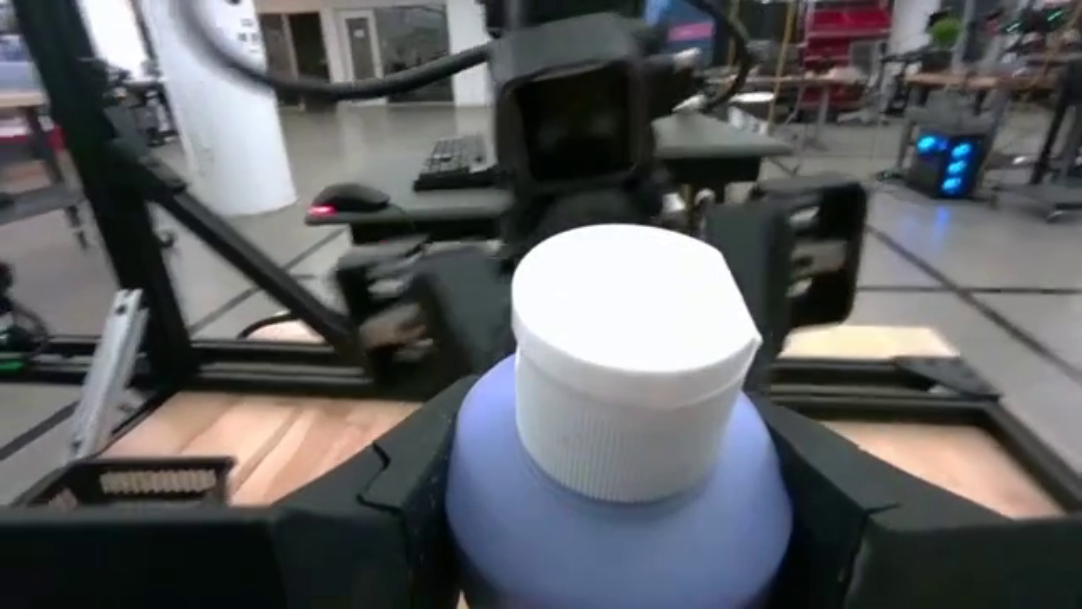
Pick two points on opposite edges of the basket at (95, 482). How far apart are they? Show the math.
Physical span ≈ 11.4 cm
Edges: (35, 485), (225, 480)
Span in pixels = √((225 - 35)² + (485 - 480)²) = 190 px
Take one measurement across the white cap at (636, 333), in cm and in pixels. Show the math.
Physical span ≈ 3.5 cm
Edges: (636, 227), (636, 499)
Span in pixels = 499 - 227 = 272 px
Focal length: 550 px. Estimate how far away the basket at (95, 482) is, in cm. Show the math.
Distance = focal length · physical span / span in pixels = 550 · 11.4 / 190 = 33.0 cm
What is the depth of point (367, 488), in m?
0.063
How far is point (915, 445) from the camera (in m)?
0.427
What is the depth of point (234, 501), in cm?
40.0
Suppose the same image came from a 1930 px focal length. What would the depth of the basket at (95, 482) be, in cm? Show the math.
Distance = focal length · physical span / span in pixels = 1930 · 11.4 / 190 = 115.8 cm
